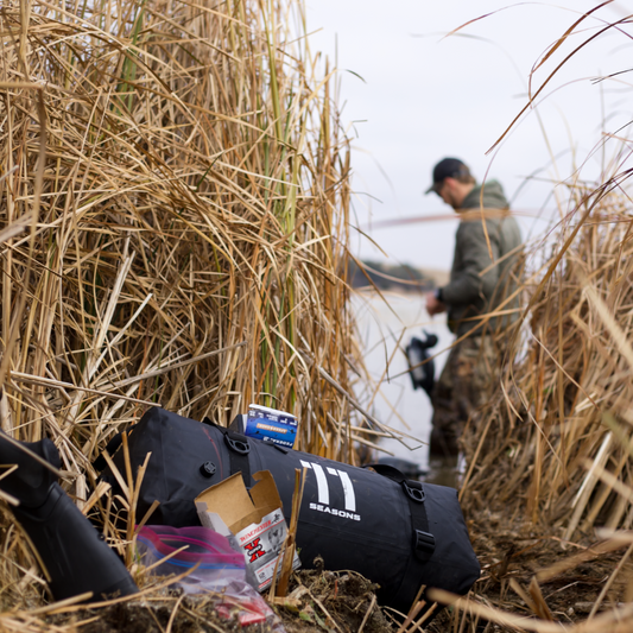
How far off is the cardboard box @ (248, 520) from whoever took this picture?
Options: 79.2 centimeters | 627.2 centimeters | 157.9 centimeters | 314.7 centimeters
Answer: 157.9 centimeters
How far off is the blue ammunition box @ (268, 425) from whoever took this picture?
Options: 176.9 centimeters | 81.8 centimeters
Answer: 176.9 centimeters
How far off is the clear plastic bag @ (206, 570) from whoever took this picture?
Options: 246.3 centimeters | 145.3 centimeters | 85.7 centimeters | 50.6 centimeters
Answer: 145.3 centimeters
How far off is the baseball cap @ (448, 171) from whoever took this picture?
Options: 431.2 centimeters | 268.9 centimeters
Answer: 431.2 centimeters
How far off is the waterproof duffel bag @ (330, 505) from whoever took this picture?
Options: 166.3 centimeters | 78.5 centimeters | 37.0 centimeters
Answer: 166.3 centimeters
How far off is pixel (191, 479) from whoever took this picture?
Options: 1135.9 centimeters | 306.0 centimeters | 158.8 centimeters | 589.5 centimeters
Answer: 158.8 centimeters
